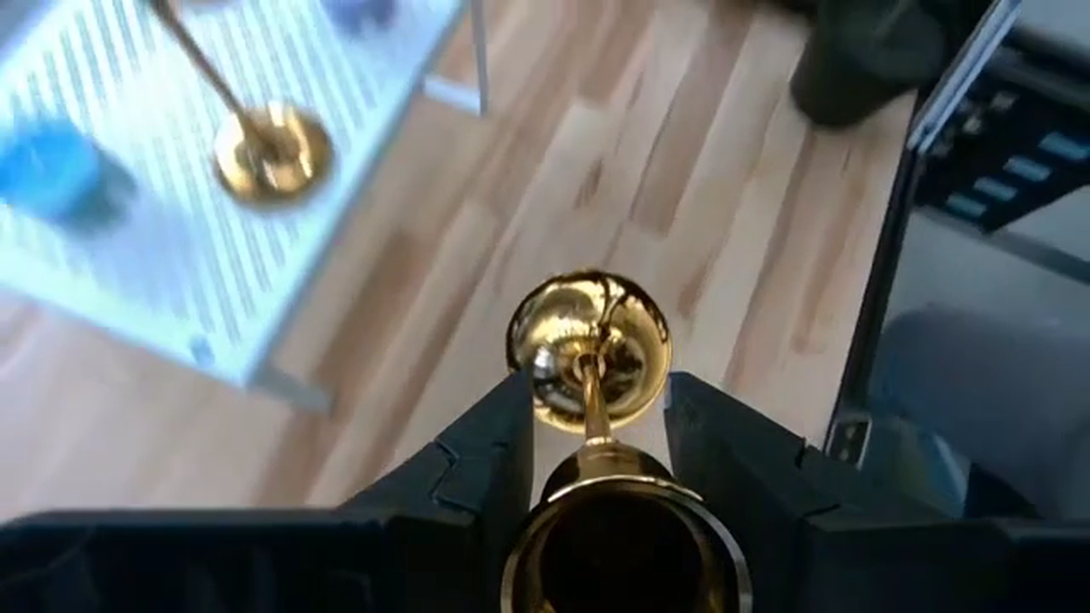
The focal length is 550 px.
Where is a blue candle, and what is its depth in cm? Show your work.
Pixel: (51, 159)
Edges: (52, 121), (52, 220)
Apparent size = 220 - 121 = 99 px
True size ≈ 5.1 cm
Depth = focal length · true size / apparent size = 550 · 5.1 / 99 = 28.3 cm
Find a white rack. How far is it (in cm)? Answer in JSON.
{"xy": [188, 278], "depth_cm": 30.0}
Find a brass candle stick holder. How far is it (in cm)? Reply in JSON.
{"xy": [275, 145], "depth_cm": 31.2}
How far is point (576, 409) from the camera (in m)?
0.13
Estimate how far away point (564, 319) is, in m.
0.21
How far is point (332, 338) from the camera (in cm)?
45.2
